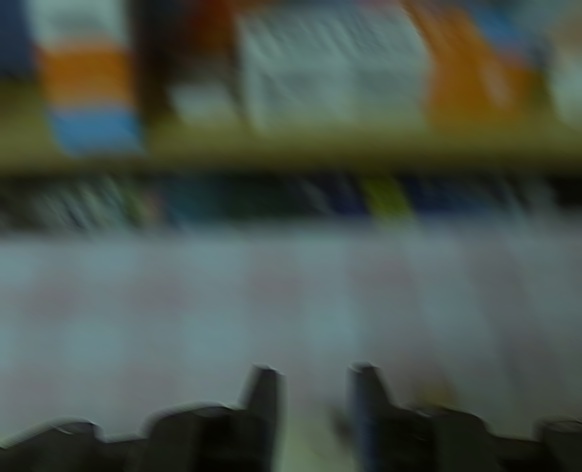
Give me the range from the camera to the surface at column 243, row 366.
24.0 cm.
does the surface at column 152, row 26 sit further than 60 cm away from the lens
No.
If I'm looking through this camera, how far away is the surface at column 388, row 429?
10.0 cm.
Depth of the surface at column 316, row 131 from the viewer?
30.4 cm.
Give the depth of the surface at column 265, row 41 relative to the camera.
28.3 cm.
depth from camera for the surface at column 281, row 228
31.8 cm.
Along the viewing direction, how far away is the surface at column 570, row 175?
32.5 cm.
